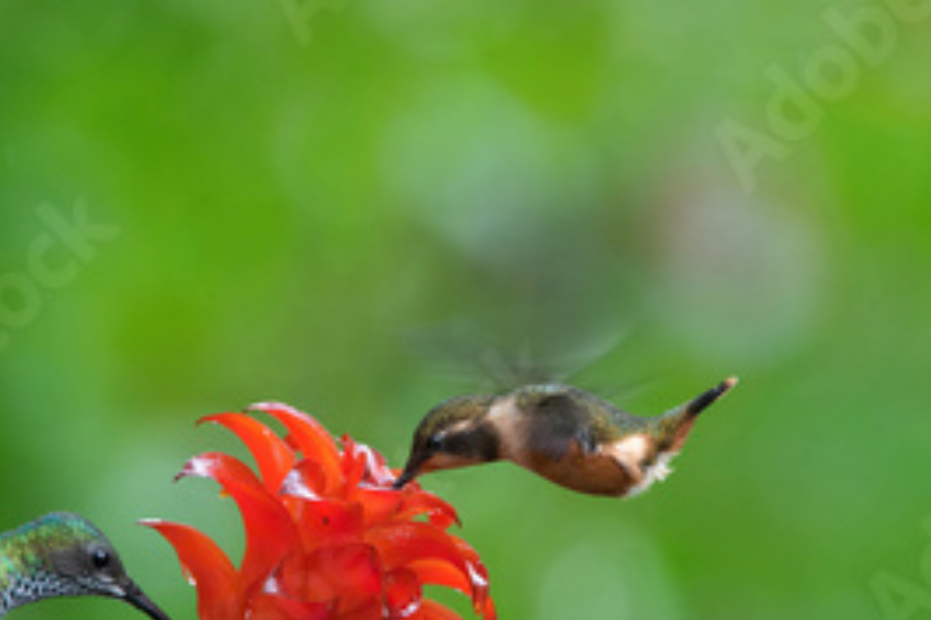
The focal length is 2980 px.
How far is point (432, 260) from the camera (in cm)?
87.4
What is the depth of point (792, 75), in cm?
86.3
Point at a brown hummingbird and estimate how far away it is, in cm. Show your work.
Pixel: (558, 436)
Opposite edges: (414, 436), (687, 436)
Span in pixels = 687 − 414 = 273 px
Physical span ≈ 5.5 cm
Depth = focal length × physical span / span in pixels = 2980 × 5.5 / 273 = 60.0 cm
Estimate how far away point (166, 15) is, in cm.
76.4
